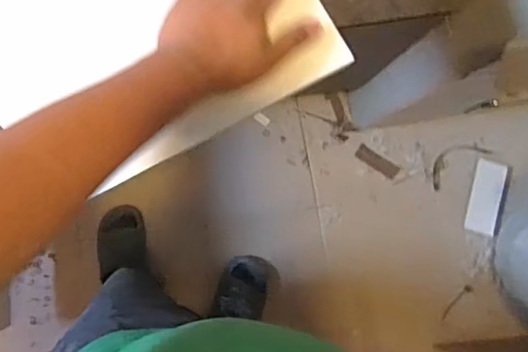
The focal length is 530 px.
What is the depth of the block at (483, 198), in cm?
133.3
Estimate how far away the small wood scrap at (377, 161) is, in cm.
138.9
